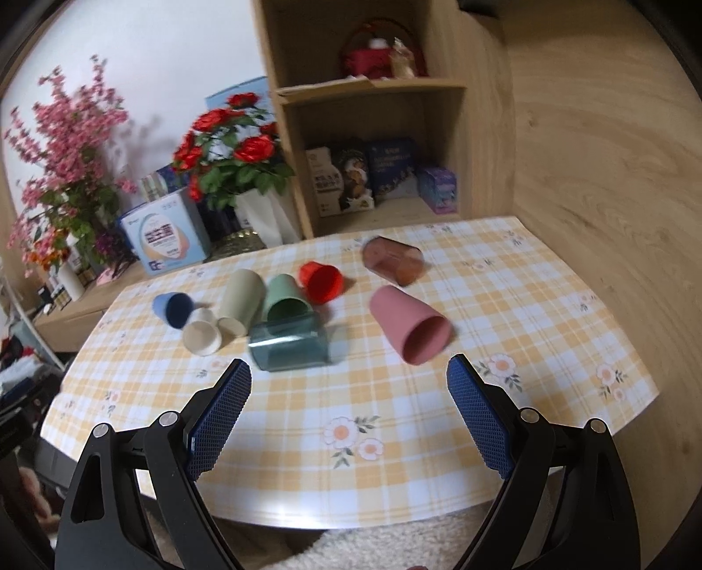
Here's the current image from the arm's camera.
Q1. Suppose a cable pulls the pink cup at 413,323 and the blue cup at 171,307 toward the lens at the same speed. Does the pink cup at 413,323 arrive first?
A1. Yes.

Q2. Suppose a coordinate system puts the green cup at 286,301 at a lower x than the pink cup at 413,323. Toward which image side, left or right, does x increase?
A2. Right.

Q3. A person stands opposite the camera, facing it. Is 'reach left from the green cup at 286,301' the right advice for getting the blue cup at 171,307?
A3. No.

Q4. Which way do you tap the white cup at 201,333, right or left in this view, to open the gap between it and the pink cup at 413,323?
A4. Left.

